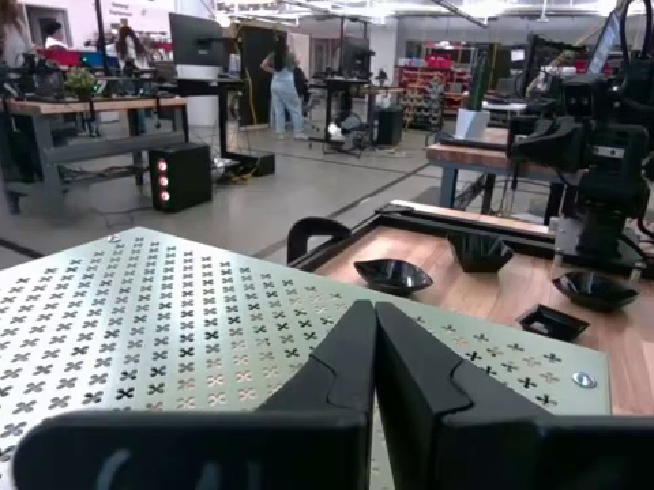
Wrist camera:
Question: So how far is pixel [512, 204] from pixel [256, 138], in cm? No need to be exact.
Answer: 380 cm

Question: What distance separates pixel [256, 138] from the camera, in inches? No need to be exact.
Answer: 235 in

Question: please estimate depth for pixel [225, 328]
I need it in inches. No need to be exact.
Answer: 8 in

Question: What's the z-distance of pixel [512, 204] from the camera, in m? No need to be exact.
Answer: 3.17 m

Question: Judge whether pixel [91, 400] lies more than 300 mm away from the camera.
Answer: No

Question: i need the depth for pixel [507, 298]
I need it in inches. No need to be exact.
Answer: 23 in

